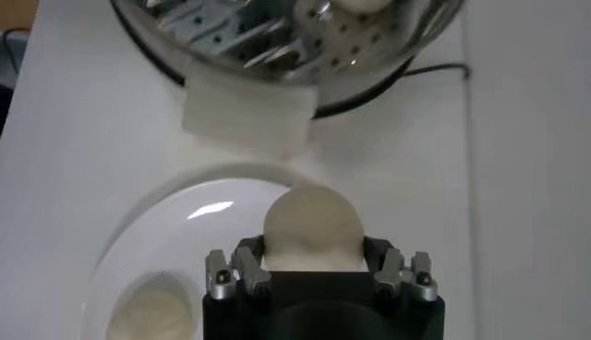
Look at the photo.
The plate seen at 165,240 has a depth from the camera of 356 millimetres.
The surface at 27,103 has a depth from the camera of 368 millimetres.
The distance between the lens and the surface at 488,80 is 496 millimetres.
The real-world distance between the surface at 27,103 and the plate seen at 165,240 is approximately 241 millimetres.
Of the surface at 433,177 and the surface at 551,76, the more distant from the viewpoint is the surface at 551,76.
